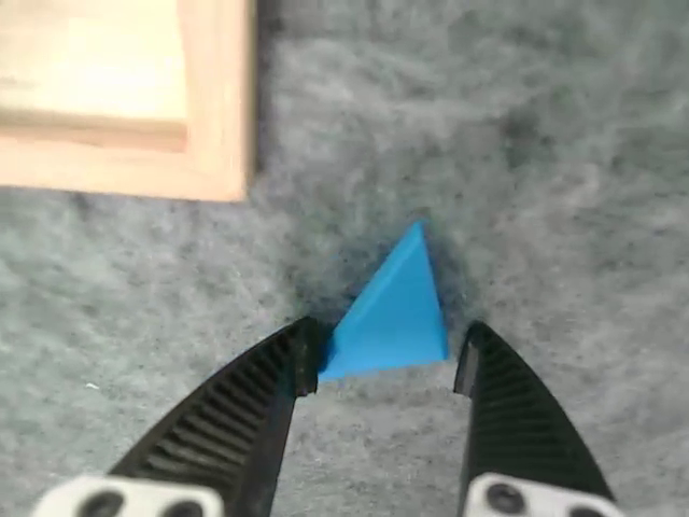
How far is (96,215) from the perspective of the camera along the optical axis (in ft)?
0.36

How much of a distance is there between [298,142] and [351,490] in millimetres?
119

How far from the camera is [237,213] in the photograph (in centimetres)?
10.9

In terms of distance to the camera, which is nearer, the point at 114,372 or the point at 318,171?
the point at 318,171

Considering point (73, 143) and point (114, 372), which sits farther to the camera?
point (114, 372)

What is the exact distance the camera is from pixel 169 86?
0.09 m

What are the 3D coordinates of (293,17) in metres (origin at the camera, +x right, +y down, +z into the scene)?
(-0.008, -0.042, 0.088)

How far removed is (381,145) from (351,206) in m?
0.01

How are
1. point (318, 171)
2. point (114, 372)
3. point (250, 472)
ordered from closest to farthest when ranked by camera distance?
point (250, 472) < point (318, 171) < point (114, 372)

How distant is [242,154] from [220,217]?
0.02m

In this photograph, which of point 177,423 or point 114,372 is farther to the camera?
point 114,372

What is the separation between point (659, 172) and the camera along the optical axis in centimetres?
10.1

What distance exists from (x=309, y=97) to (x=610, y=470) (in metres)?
0.14

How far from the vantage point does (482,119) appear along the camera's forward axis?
97 mm

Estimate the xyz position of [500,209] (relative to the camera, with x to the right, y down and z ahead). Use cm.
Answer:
(3.5, -0.9, 10.7)

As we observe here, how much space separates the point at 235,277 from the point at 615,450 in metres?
0.12

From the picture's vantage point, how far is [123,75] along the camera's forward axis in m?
0.09

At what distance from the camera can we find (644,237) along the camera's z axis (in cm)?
10.9

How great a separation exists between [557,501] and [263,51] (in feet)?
0.29

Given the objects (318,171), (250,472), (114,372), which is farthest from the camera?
(114,372)

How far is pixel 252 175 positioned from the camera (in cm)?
10.1

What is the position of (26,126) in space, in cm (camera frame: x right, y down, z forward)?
(-6.0, -2.4, 9.5)

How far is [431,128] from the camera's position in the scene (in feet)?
0.32
